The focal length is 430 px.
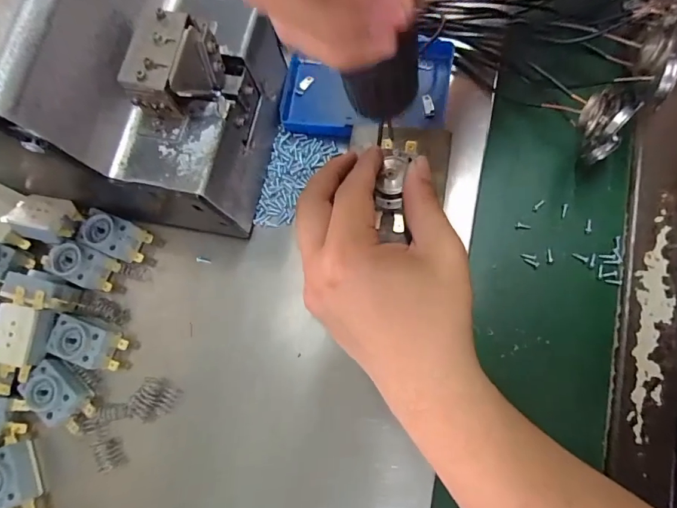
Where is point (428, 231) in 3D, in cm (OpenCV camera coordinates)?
(4.9, -1.2, 23.0)

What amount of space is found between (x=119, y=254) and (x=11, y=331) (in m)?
0.078

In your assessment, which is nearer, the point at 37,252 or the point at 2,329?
the point at 2,329

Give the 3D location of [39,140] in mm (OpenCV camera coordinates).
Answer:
(-133, -51, 196)

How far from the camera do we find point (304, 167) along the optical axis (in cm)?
30.4

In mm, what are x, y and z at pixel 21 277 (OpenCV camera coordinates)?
(-211, 15, 289)

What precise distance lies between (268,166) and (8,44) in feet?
0.506

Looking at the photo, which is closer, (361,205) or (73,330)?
(361,205)

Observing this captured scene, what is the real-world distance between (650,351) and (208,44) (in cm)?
31.8

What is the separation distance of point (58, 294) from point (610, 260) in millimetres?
369

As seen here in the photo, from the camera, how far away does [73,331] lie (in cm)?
28.3

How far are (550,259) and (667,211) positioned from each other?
8.4 cm

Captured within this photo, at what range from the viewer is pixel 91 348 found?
11.11 inches

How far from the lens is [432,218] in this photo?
0.234m

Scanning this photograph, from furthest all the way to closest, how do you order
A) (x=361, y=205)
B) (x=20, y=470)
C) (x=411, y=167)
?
(x=20, y=470) > (x=411, y=167) > (x=361, y=205)

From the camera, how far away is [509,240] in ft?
0.961

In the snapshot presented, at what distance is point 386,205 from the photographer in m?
0.254

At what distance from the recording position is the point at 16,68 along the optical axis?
18.1 centimetres

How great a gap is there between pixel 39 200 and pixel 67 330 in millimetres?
94

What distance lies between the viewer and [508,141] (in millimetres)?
302

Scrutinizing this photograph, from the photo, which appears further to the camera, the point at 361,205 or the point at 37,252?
the point at 37,252

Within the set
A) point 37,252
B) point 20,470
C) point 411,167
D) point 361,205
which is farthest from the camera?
point 37,252

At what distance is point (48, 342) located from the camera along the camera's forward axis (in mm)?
288
